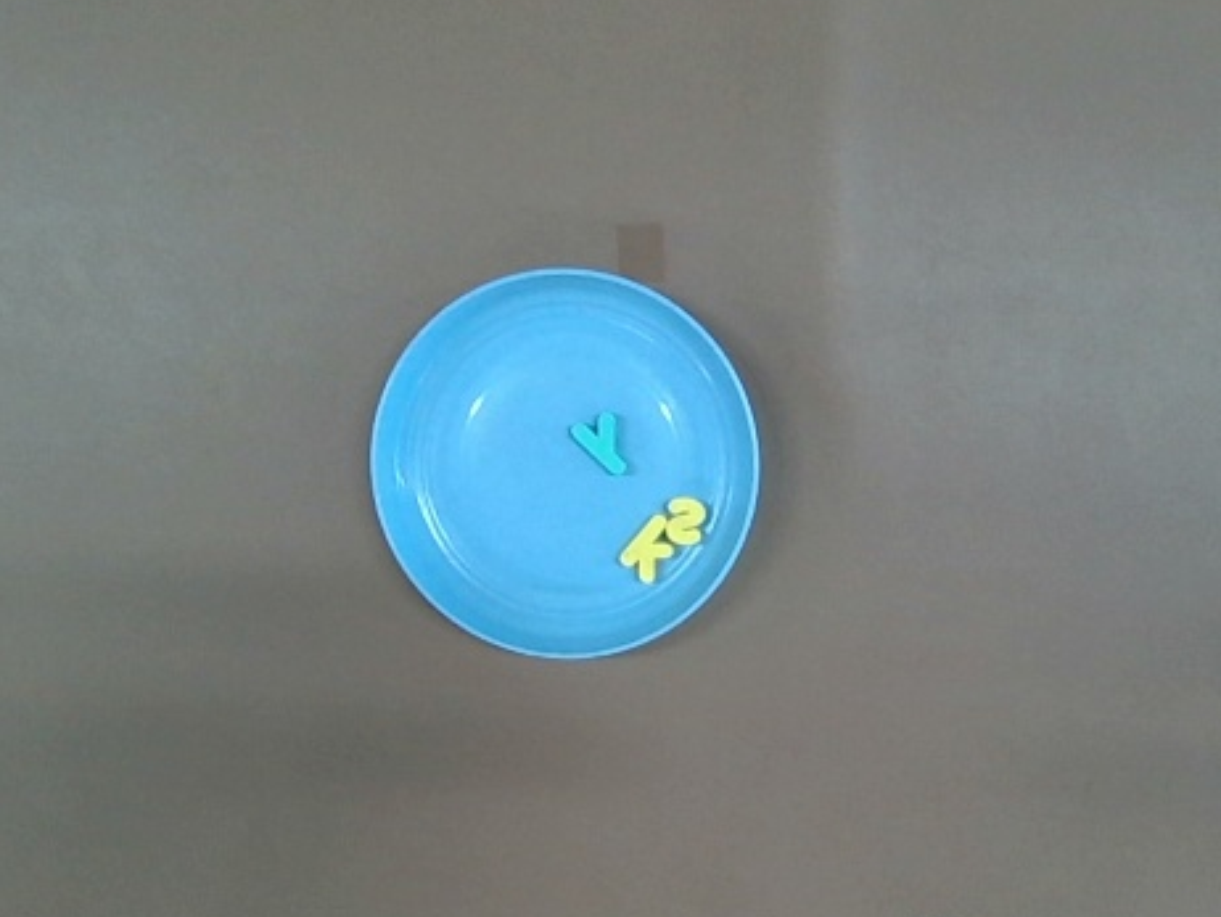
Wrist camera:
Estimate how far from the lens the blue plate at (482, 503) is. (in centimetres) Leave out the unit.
54.4
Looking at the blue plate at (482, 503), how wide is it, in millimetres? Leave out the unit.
199
